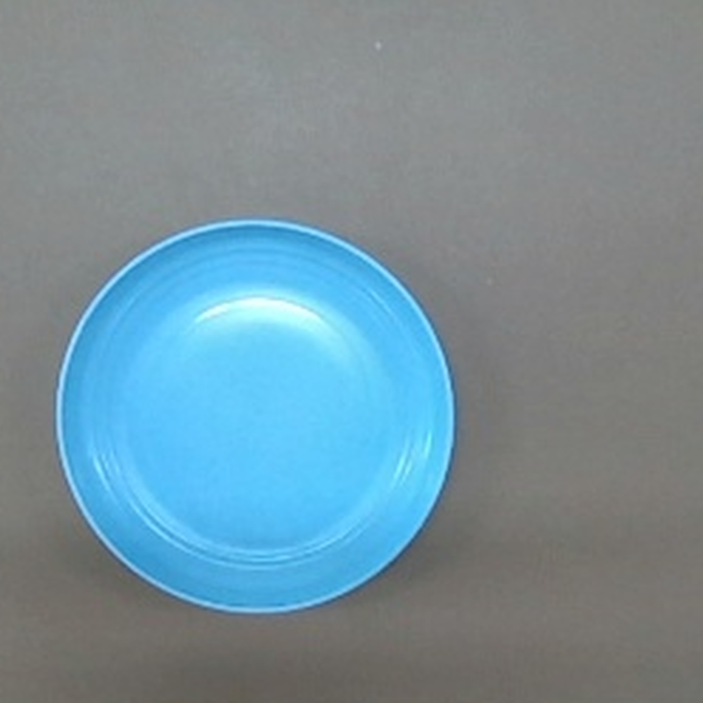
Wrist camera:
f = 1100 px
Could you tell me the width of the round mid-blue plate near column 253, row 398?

19.7 cm, roughly.

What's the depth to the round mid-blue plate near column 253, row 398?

Depth: 56.4 cm.

